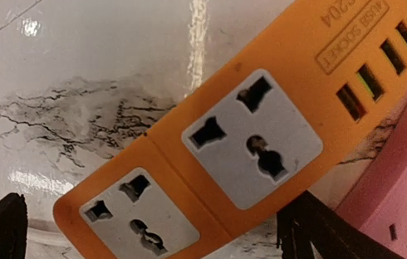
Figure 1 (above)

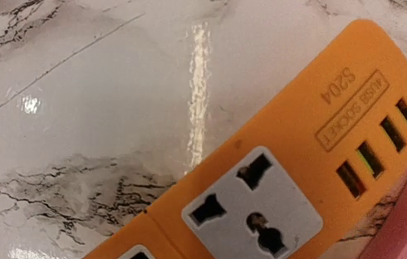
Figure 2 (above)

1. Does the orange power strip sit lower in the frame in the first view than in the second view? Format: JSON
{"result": "no"}
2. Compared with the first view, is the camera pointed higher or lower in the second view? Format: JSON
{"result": "higher"}
